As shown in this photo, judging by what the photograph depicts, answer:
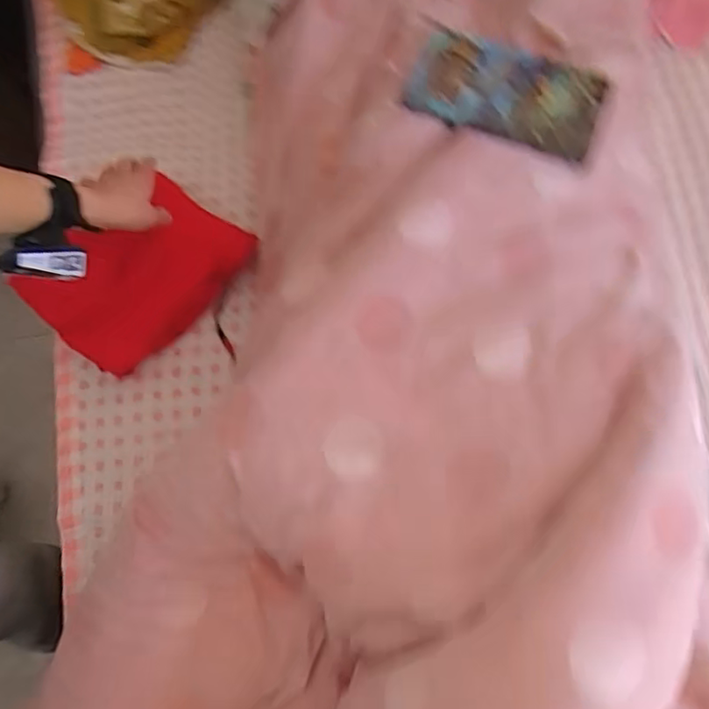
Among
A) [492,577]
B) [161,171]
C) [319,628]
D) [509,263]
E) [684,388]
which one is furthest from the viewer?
[161,171]

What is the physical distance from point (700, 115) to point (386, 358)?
0.61 m

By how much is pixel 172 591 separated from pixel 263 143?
561 mm

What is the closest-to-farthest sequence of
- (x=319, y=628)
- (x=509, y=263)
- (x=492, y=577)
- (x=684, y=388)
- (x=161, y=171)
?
(x=492, y=577)
(x=684, y=388)
(x=509, y=263)
(x=319, y=628)
(x=161, y=171)

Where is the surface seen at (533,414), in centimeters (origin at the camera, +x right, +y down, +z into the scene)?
(14.4, 4.9, 47.6)

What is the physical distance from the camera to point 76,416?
2.400 feet

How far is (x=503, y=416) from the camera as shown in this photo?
0.48m

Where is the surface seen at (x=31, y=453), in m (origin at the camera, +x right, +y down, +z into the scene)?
(-0.647, 0.199, 1.177)

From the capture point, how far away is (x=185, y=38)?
886 millimetres

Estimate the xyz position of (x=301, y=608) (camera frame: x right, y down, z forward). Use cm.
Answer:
(-5.3, 25.6, 59.6)

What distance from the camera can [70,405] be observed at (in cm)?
73.6

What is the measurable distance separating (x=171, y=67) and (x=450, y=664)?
871mm

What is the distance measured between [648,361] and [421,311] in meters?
0.19

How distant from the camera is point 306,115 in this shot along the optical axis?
0.73m

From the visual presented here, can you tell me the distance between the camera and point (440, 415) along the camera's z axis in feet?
1.60

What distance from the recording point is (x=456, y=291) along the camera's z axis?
524 millimetres

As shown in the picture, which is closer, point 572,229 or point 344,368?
point 344,368

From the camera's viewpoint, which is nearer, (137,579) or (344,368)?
(344,368)

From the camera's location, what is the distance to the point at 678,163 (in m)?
0.78

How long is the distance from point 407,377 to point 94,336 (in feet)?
1.36

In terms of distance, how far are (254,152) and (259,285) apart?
19.1cm

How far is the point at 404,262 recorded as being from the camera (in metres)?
0.54

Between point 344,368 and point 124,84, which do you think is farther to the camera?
point 124,84
